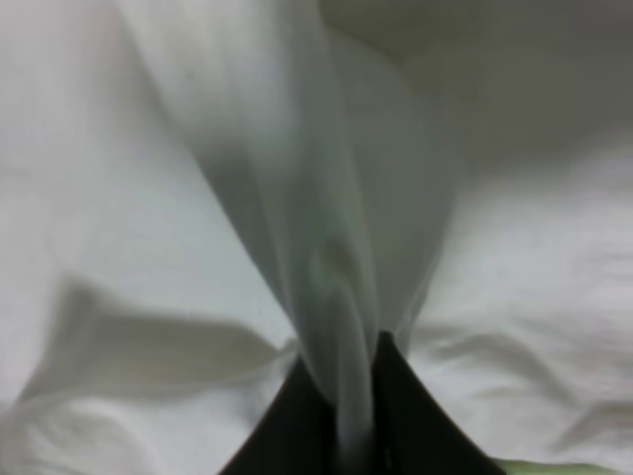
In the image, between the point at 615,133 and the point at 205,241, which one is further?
the point at 205,241

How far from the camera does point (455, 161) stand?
0.166 metres

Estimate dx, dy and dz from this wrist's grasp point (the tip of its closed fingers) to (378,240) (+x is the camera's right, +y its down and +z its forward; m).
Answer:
(0.014, -0.030, 0.059)

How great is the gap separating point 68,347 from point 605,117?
20.0 cm

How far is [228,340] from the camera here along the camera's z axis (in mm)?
215

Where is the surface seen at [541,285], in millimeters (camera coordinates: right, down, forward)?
(62, 13, 172)

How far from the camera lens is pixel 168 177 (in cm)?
18.8

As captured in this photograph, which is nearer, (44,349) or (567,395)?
(567,395)

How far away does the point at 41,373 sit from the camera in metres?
0.239

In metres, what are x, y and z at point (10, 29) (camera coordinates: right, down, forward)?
(-0.088, -0.060, 0.171)

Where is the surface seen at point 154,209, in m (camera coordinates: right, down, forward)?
(-0.054, -0.010, 0.194)

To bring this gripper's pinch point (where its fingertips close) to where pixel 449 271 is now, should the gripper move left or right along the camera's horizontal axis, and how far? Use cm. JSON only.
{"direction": "right", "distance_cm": 3.5}

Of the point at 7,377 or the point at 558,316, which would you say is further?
the point at 7,377

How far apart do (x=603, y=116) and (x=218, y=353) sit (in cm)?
14.7

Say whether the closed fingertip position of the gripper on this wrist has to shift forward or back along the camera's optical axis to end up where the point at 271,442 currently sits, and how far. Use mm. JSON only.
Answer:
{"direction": "back", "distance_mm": 38}

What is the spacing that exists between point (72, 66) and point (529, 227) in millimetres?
138

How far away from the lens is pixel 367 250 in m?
0.184

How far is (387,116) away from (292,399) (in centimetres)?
9.3

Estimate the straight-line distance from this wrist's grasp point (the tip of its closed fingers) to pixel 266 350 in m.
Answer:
0.091

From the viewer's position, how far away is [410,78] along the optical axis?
158 millimetres

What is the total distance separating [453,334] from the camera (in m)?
0.186

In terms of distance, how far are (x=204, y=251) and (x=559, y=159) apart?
112 millimetres

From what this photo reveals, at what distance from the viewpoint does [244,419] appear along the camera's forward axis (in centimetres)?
22.5

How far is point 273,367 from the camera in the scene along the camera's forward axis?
0.212 metres

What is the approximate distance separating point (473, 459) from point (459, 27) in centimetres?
10.6
